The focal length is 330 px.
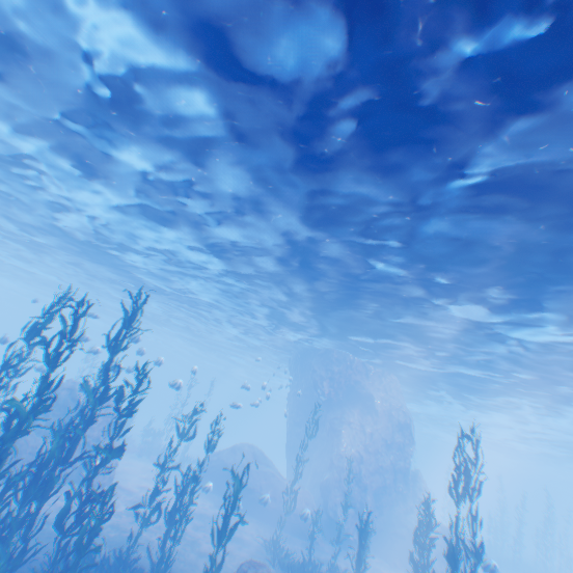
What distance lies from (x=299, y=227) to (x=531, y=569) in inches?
1732

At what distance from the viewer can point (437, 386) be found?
29.2 m

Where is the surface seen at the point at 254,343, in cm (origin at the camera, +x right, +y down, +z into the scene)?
(-334, 598, 3619)

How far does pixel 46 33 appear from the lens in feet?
28.0

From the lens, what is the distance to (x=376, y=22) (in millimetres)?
5927

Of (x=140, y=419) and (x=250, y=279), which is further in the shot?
(x=140, y=419)

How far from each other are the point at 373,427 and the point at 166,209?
2205 cm

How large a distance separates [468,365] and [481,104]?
19.3 metres

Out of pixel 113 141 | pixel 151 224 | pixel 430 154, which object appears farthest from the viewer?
pixel 151 224

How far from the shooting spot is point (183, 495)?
1210 centimetres

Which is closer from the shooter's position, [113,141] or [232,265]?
[113,141]

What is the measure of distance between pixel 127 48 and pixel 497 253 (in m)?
12.3

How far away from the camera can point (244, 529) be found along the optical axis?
19900 mm

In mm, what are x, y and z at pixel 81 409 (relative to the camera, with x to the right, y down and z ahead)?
(-6267, 3739, 10633)

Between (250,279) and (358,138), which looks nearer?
(358,138)

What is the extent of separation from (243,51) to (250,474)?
80.8 ft

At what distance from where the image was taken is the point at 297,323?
979 inches

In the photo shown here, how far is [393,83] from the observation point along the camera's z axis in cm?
683

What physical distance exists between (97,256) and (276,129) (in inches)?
839

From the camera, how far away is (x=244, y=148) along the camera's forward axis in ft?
33.0

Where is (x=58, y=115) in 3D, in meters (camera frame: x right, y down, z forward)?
(-7.78, -5.87, 11.42)

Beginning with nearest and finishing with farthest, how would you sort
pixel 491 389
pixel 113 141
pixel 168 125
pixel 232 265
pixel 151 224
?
pixel 168 125, pixel 113 141, pixel 151 224, pixel 232 265, pixel 491 389

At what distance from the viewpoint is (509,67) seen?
5895mm
